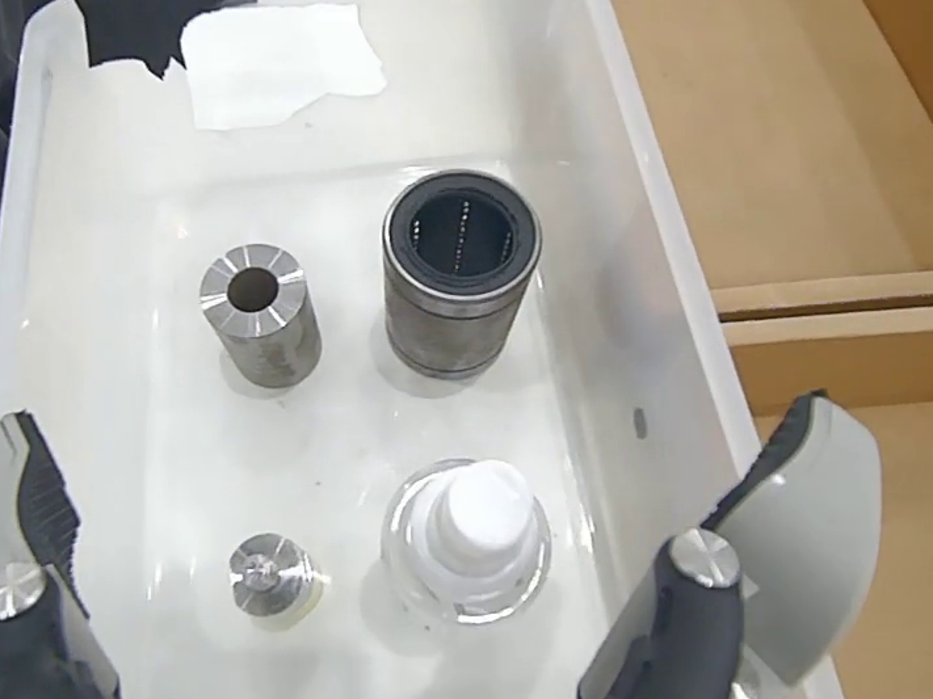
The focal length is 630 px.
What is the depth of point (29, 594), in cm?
8.1
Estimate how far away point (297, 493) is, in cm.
24.8
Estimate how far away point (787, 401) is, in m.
0.235
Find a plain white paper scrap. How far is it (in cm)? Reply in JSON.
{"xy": [259, 64], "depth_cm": 24.0}
